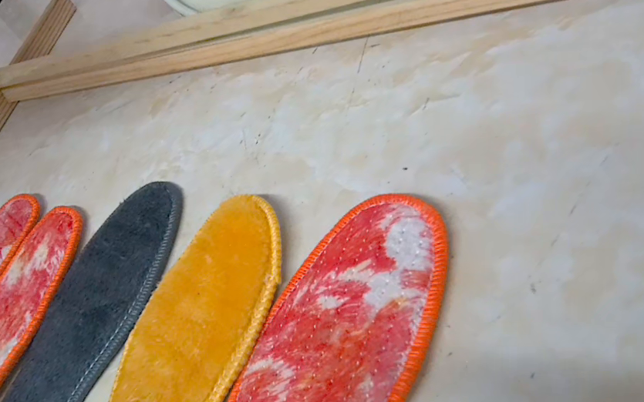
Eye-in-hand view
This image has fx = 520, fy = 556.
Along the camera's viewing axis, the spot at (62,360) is 0.28 m out.
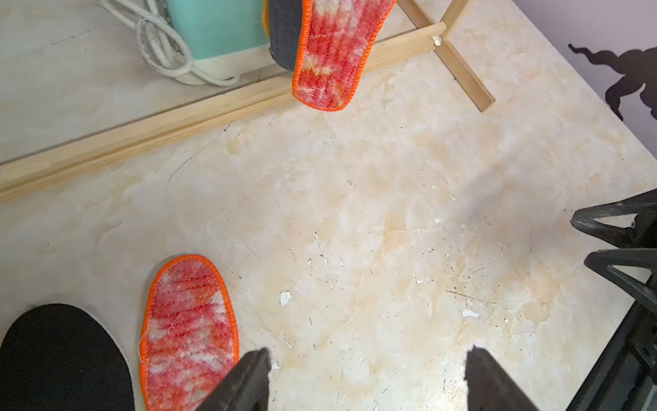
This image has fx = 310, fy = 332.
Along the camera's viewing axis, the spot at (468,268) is 0.37 m out.
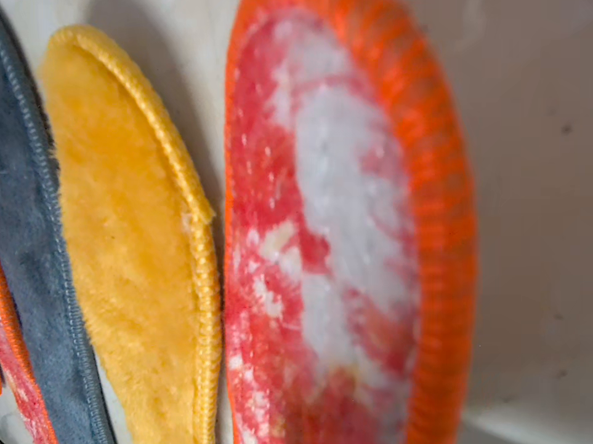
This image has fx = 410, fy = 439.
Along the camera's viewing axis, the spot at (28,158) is 0.16 m out.
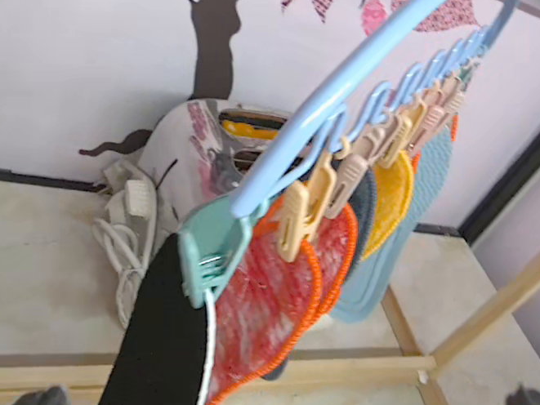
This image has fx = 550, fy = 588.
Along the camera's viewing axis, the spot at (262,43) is 0.67 m out.
